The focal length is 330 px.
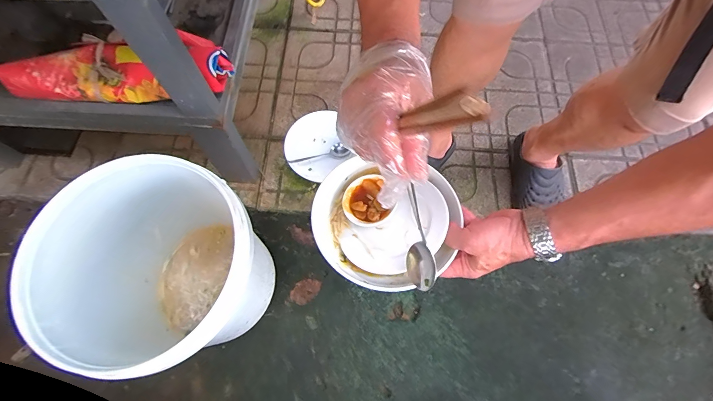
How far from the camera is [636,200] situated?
1.015ft

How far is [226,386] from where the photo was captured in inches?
27.27

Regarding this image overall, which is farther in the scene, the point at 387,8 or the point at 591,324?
the point at 591,324

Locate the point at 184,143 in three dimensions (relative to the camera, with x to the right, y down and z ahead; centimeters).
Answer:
(-45.4, -15.0, 86.3)

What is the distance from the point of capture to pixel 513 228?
0.38 metres

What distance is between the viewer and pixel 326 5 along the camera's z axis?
41.12 inches

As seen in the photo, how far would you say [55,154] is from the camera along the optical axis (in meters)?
0.82

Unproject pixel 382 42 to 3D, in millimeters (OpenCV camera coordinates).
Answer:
(25, -150, 315)

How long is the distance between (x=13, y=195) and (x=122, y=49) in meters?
0.55

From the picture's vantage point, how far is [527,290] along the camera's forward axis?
77.5 centimetres

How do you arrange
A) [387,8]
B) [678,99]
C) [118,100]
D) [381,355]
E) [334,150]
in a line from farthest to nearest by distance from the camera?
[334,150], [381,355], [118,100], [678,99], [387,8]

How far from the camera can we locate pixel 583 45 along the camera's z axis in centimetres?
102.2

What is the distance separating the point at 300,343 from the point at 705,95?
753mm

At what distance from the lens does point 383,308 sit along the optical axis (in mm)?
755

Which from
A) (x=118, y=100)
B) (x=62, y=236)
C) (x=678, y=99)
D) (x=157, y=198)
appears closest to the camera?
(x=678, y=99)

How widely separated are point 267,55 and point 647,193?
0.96 metres

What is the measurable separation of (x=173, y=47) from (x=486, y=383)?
33.25 inches

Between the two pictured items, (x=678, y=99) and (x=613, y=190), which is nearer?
(x=613, y=190)

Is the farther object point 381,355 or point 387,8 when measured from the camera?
point 381,355

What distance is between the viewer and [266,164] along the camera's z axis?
2.835 ft

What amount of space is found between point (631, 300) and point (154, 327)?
105.3cm

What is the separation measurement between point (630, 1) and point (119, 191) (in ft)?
4.97

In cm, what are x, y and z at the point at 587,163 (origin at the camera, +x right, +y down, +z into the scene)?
(60.3, -9.6, 88.6)
